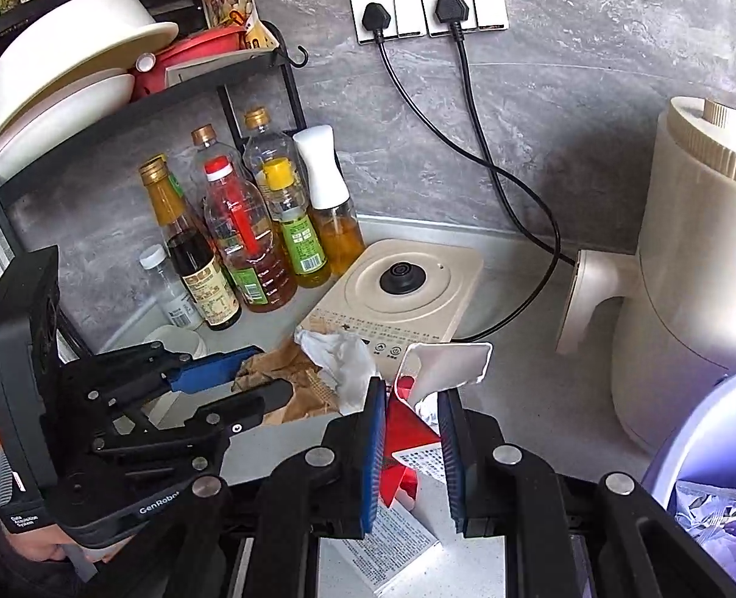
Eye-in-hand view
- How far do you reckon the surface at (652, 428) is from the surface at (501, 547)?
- about 15.0 centimetres
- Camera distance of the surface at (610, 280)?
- about 24.4 centimetres
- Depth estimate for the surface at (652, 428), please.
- about 21.5 centimetres
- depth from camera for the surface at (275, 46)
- about 39.6 centimetres
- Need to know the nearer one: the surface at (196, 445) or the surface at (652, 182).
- the surface at (196, 445)
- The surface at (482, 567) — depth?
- about 21.9 centimetres
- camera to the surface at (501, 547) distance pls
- about 22.7 centimetres
